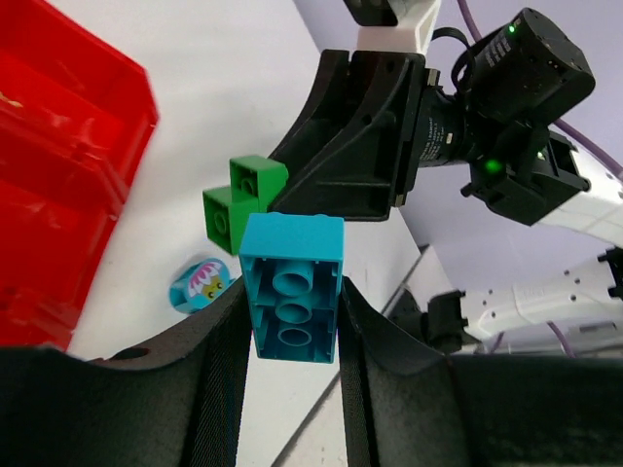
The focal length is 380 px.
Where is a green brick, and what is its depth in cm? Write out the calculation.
Pixel: (228, 214)
Edge pixels: (212, 239), (236, 190)
Size in pixels = sqrt((236 - 212)**2 + (239 - 190)**2) = 55 px
Real size ~ 3.3 cm
Distance = focal length * real size / size in pixels = 380 * 3.3 / 55 = 22.8 cm
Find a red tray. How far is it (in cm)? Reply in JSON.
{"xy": [79, 114], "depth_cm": 37.8}
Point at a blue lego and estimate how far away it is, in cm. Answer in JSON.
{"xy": [290, 255], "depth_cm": 10.7}
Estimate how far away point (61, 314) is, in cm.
27.6
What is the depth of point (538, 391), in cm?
3.2
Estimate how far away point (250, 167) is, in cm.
21.1
